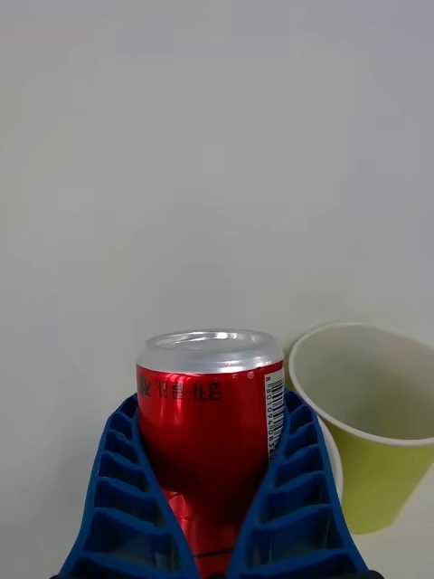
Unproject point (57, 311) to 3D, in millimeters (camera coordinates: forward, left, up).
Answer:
(315, 141, -18)

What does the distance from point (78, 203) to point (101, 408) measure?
0.718 feet

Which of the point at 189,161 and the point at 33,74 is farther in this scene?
the point at 189,161

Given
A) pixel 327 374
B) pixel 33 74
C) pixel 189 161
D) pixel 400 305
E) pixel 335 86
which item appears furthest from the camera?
pixel 400 305

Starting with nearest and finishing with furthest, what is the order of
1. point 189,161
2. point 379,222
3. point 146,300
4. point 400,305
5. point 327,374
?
point 189,161 < point 146,300 < point 379,222 < point 327,374 < point 400,305

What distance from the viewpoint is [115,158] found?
30.1 centimetres

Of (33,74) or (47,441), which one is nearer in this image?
(33,74)

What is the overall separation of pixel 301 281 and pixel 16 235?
33.0cm

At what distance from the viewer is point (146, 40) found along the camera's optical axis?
28.9cm

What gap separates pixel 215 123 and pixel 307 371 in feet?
1.132

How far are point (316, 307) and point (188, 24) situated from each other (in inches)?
14.17

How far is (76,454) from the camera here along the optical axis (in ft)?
1.280

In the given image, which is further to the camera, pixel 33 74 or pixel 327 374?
pixel 327 374

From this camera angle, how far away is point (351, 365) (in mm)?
537

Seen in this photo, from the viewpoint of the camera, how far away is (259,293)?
0.437m

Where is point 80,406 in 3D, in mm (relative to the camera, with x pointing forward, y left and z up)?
(368, 140, -120)

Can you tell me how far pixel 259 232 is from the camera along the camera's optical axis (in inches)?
15.92

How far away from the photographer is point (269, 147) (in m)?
0.376

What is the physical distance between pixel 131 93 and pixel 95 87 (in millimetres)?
30

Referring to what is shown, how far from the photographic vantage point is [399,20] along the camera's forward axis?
1.297 feet

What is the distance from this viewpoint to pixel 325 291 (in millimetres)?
497

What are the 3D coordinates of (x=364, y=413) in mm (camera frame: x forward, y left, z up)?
(548, -231, -190)

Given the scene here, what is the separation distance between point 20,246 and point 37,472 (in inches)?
9.78
